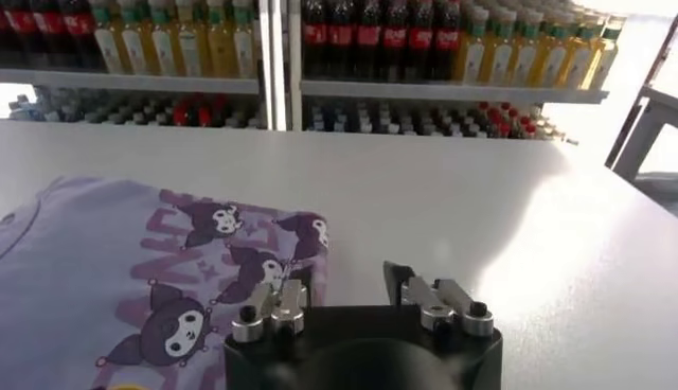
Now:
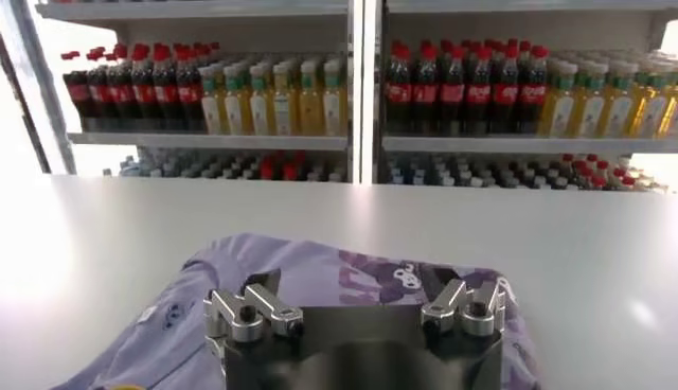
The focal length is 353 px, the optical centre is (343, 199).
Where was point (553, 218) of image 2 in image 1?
[411, 163]
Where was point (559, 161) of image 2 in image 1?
[477, 109]
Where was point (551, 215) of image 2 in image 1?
[411, 160]
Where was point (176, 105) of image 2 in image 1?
[64, 37]
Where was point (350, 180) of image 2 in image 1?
[264, 126]
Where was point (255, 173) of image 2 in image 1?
[169, 118]
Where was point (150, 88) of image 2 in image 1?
[28, 15]
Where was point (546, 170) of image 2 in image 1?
[463, 117]
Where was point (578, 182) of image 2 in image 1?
[490, 130]
